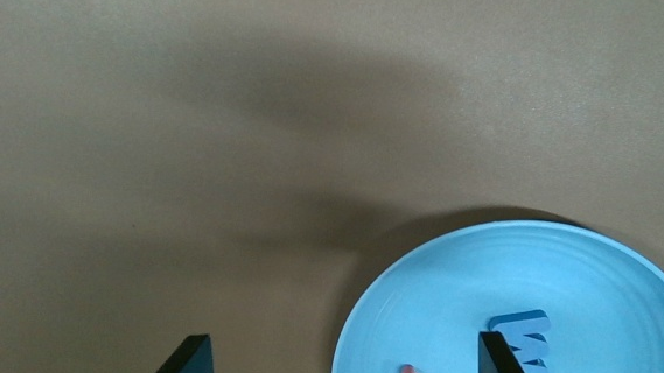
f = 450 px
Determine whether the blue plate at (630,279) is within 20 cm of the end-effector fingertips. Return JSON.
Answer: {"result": true}
